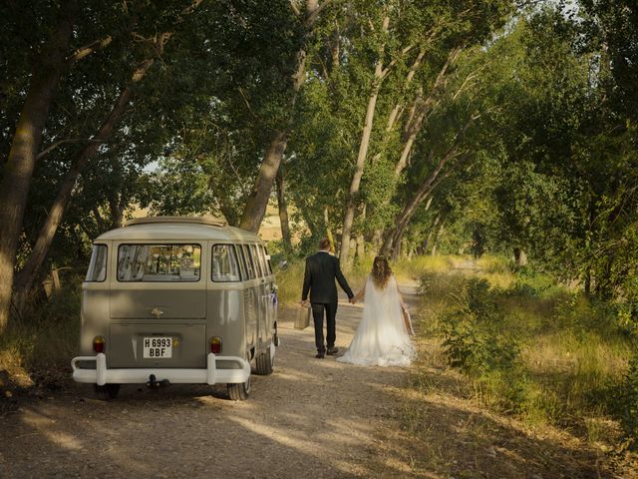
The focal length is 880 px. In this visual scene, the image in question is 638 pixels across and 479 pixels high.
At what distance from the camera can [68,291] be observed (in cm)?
1983

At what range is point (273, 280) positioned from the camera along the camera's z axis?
1333cm

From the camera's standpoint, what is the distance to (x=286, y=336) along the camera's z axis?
698 inches

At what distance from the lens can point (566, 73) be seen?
22.7 m

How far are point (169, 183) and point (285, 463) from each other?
17383 mm

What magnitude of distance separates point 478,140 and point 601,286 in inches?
1183

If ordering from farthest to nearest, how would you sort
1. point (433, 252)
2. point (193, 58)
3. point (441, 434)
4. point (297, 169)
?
point (433, 252) → point (297, 169) → point (193, 58) → point (441, 434)

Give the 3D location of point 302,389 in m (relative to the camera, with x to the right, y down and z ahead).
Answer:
(-0.21, 1.95, 11.41)

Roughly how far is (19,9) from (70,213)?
305 inches

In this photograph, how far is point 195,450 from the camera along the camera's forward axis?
792 centimetres

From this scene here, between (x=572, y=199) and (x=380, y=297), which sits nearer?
(x=380, y=297)

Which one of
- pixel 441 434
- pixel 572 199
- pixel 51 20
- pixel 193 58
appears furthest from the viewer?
pixel 572 199

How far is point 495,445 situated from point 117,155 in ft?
47.9

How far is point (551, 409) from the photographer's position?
10.3 meters

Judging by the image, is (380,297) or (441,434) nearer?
(441,434)

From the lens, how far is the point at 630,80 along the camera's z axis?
18.4 m

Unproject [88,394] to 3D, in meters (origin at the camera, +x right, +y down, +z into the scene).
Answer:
(-2.85, 1.92, 10.84)

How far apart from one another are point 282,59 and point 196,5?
221 cm

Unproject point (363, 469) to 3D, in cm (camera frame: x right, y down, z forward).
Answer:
(37, 193, 738)

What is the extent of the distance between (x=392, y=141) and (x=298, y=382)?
29.1m

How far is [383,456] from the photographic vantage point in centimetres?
788

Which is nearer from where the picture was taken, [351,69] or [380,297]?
[380,297]

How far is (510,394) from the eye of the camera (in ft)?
34.9
